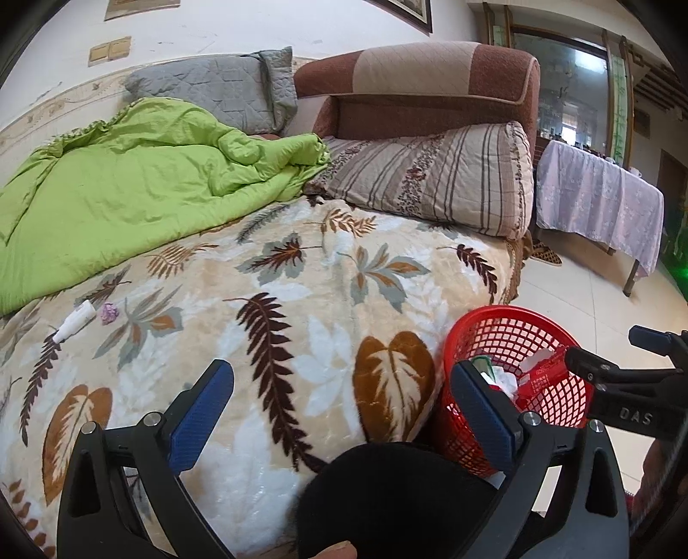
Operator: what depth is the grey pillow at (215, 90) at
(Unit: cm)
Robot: 64.8 cm
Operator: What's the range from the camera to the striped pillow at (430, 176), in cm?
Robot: 54.8 cm
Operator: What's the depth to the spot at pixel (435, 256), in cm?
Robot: 42.0 cm
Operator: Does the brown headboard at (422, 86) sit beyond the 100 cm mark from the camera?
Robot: no
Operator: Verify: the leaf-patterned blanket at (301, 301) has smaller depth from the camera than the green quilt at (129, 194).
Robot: yes
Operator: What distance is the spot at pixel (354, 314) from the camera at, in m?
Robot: 0.299 m
